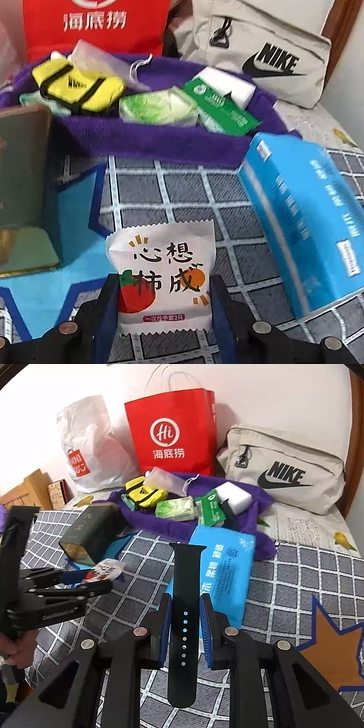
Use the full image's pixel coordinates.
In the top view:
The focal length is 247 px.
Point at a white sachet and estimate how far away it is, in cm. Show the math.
Location: (164, 268)
Edge pixels: (119, 281), (210, 274)
Size in pixels = √((210 - 119)² + (281 - 274)²) = 91 px
True size ≈ 4.3 cm
Depth = focal length · true size / size in pixels = 247 · 4.3 / 91 = 11.7 cm
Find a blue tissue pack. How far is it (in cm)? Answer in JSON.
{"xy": [312, 221], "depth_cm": 15.1}
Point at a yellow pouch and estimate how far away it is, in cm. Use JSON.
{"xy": [78, 86], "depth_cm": 24.0}
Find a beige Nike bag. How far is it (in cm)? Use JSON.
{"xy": [255, 56], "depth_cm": 32.9}
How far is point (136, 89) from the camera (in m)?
0.290
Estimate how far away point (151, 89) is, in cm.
31.5
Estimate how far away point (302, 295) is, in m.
0.156
